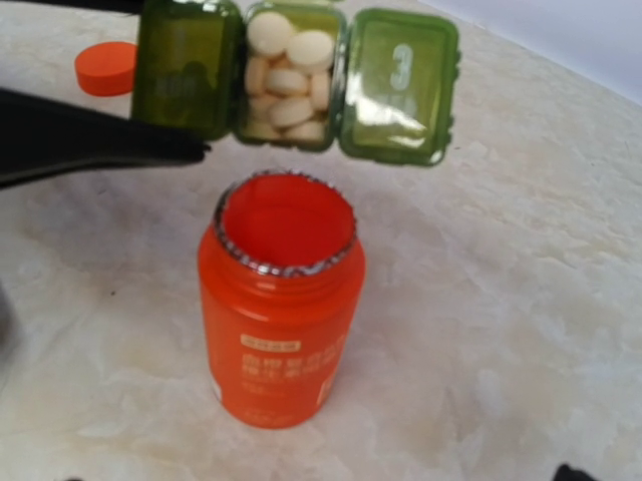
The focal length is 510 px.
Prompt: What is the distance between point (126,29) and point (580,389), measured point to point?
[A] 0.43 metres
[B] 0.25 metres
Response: [A] 0.43 metres

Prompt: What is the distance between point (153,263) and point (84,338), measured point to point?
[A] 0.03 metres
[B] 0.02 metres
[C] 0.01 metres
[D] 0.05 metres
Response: [D] 0.05 metres

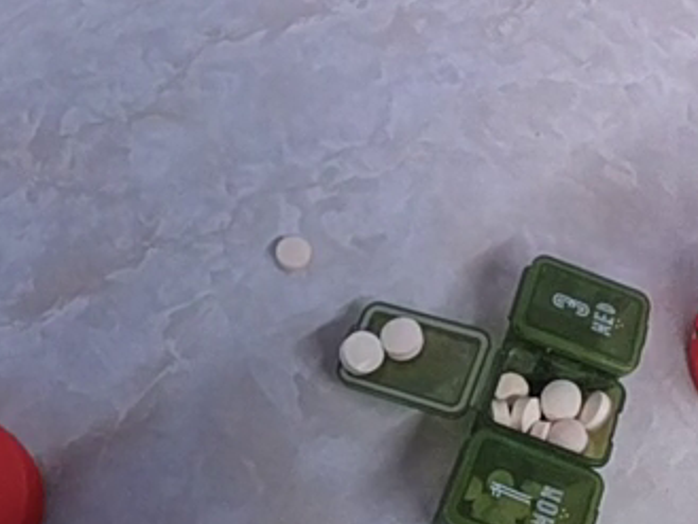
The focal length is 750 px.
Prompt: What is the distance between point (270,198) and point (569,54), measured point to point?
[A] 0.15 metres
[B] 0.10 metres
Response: [A] 0.15 metres

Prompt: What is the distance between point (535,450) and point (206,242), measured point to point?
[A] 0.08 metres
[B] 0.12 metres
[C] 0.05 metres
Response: [B] 0.12 metres

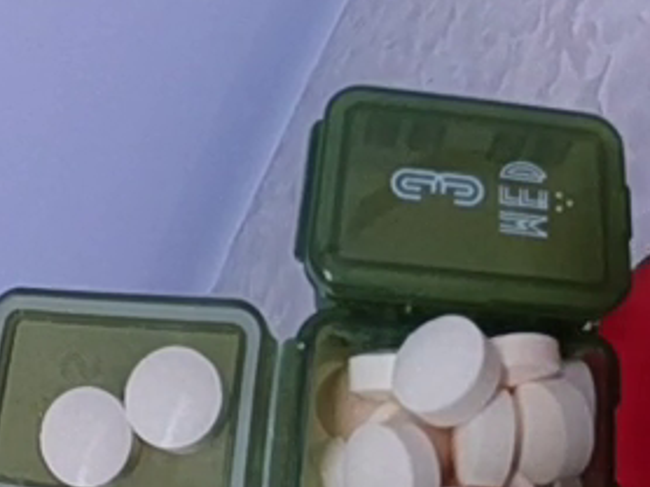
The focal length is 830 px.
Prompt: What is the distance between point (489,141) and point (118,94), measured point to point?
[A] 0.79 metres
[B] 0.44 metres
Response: [B] 0.44 metres

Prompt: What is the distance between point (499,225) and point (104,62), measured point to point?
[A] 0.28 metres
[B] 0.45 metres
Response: [B] 0.45 metres

